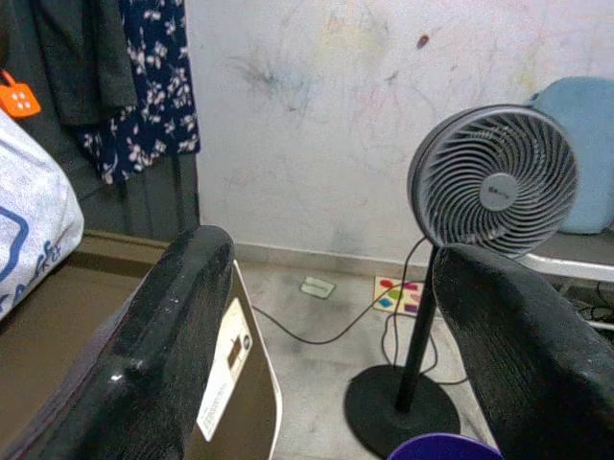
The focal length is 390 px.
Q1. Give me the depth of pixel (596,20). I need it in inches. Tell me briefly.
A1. The camera sees pixel (596,20) at a depth of 42.9 inches.

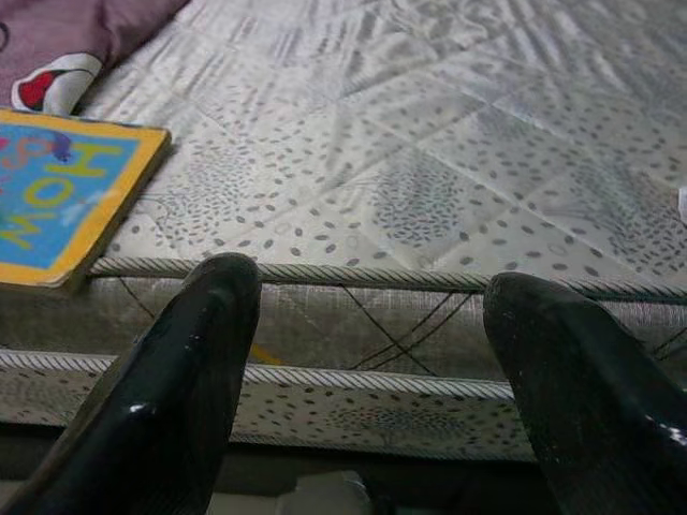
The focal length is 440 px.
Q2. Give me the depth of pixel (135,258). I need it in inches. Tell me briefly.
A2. The camera sees pixel (135,258) at a depth of 11.0 inches.

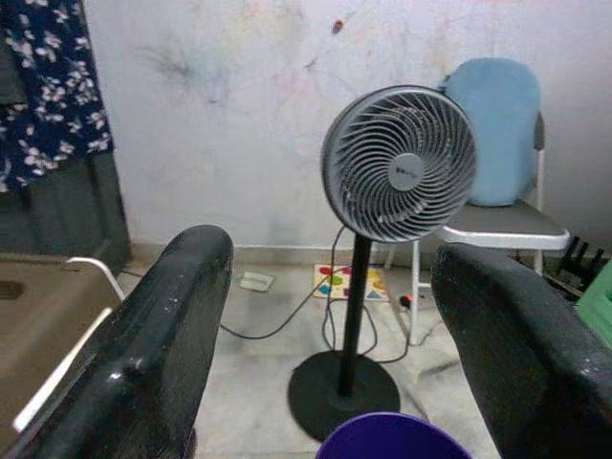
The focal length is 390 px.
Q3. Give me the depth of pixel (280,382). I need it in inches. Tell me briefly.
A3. The camera sees pixel (280,382) at a depth of 40.6 inches.

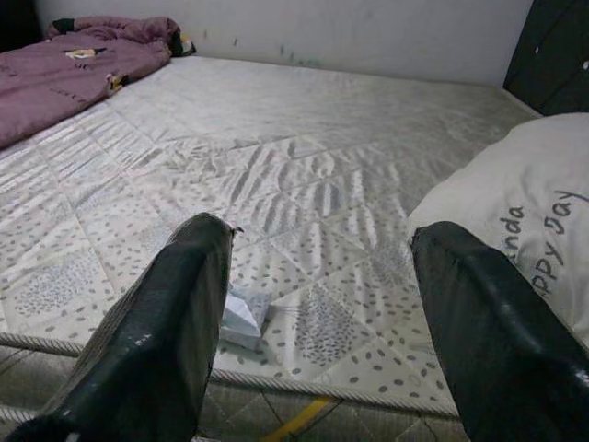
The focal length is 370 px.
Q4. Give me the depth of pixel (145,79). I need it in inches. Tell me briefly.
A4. The camera sees pixel (145,79) at a depth of 45.5 inches.

